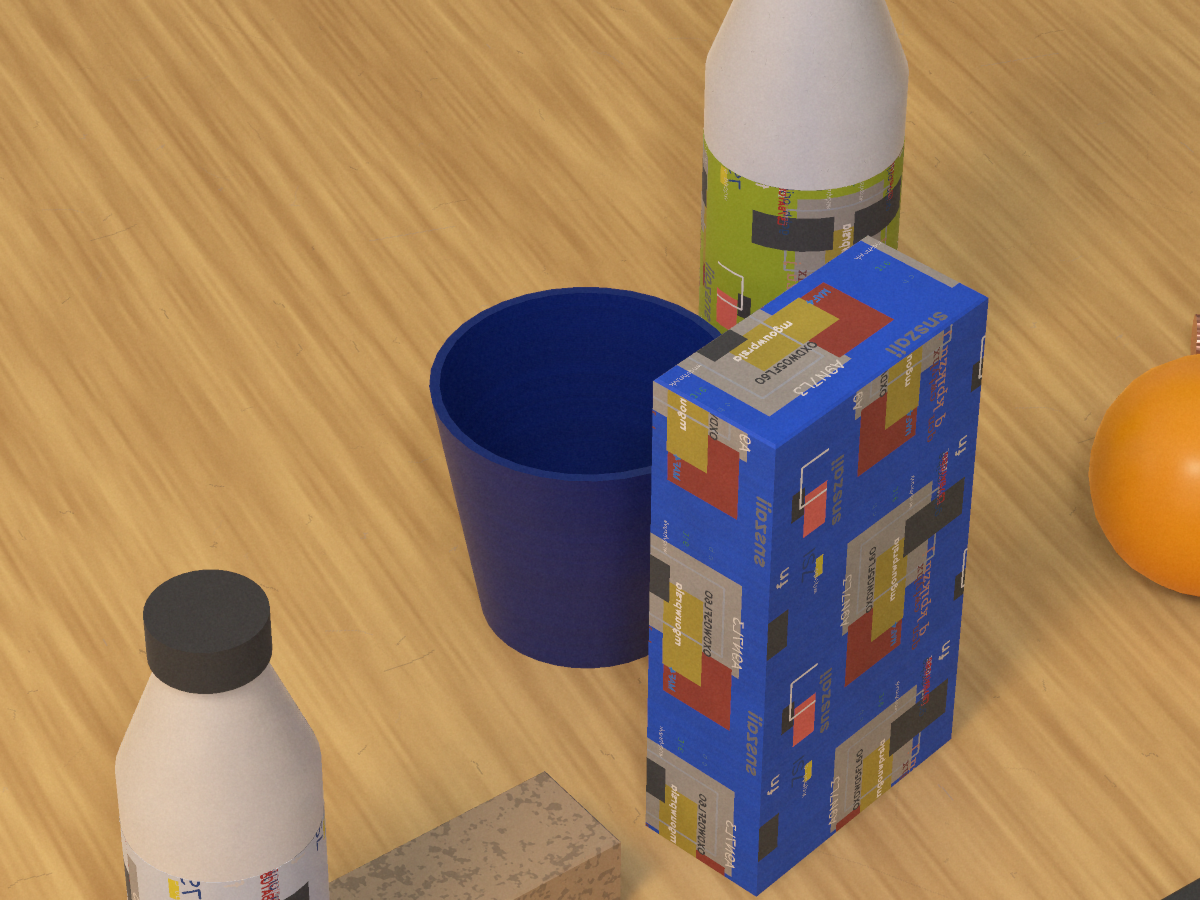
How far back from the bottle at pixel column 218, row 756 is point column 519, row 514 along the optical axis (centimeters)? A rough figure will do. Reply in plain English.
Compared with the bottle at pixel column 218, row 756, point column 519, row 514 is farther from the lens by 17 cm.
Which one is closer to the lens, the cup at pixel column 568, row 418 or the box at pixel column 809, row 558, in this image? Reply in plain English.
Of the cup at pixel column 568, row 418 and the box at pixel column 809, row 558, the lower depth value goes to the box.
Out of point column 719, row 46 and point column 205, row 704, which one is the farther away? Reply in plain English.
Given point column 719, row 46 and point column 205, row 704, the farther one from the lens is point column 719, row 46.
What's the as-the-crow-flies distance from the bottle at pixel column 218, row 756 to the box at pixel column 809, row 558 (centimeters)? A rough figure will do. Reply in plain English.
The distance separating the bottle at pixel column 218, row 756 and the box at pixel column 809, row 558 is roughly 17 cm.
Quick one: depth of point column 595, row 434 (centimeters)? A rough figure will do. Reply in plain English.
The estimated depth of point column 595, row 434 from the camera is 117 cm.
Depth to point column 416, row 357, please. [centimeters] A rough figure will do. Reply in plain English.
In this image, the depth of point column 416, row 357 is roughly 126 cm.
